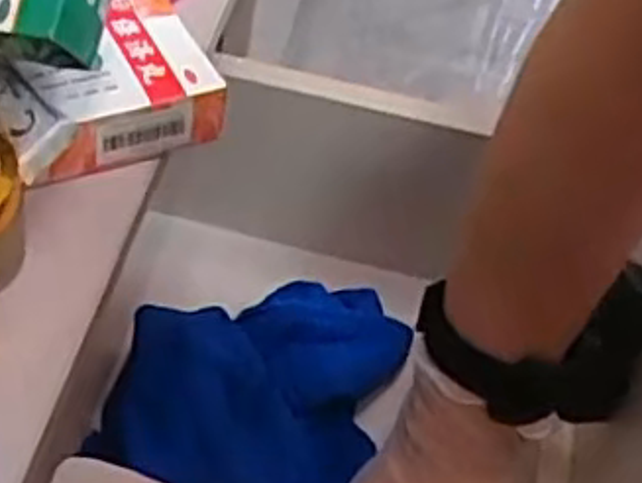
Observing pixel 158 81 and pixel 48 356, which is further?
pixel 158 81

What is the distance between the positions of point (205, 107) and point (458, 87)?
0.74 metres

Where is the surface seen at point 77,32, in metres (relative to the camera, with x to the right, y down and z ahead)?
(-0.088, -0.076, 0.402)

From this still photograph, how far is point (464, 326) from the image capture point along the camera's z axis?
45.9cm

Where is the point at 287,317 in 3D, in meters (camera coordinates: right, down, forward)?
(-0.019, 0.042, 0.620)

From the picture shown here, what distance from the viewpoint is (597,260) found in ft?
1.43

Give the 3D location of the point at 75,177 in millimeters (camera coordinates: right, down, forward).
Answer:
(-104, -27, 466)

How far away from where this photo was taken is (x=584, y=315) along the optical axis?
1.470ft

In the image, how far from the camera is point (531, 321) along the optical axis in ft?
1.47

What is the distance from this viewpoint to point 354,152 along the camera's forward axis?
679 millimetres

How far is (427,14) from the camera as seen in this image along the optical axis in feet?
3.87

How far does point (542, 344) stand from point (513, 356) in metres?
0.01

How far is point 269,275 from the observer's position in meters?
0.70

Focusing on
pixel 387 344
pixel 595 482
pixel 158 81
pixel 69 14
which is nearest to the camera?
pixel 69 14

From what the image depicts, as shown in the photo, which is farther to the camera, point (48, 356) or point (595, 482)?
point (595, 482)

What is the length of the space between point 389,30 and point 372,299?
0.54 m

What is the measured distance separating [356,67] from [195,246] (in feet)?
1.55

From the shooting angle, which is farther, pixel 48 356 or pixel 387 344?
pixel 387 344

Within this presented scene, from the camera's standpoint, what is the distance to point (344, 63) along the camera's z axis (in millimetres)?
1114

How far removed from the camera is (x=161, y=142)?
47.2 centimetres

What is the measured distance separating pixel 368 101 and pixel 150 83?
0.667 ft

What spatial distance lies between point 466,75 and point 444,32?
0.05 meters

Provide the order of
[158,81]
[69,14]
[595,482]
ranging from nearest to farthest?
[69,14], [158,81], [595,482]
